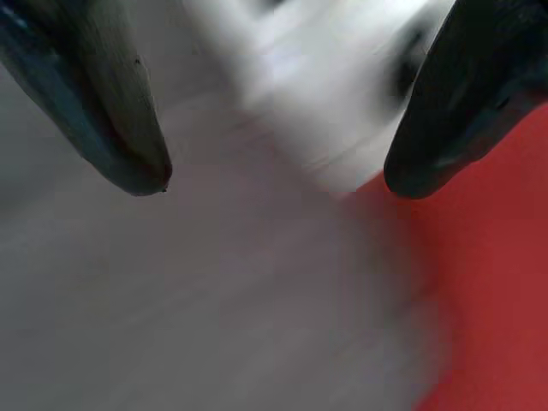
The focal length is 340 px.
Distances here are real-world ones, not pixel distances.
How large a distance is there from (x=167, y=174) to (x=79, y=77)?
0.038 metres

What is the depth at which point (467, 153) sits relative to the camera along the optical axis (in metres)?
0.072

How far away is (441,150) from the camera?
7.5 cm

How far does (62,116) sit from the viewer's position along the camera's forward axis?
0.207 ft

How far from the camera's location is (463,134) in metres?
0.068

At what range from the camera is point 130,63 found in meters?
0.073

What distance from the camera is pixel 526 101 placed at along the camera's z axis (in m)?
0.060

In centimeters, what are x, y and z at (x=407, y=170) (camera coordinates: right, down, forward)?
(3.4, -0.8, 8.6)

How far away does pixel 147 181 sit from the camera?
0.085 m

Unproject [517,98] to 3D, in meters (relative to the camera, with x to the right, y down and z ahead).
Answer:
(0.043, -0.019, 0.060)

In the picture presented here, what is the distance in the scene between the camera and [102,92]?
62 millimetres

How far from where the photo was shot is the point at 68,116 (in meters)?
0.063

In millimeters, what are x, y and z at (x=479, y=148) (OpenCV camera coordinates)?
(42, -11, 70)
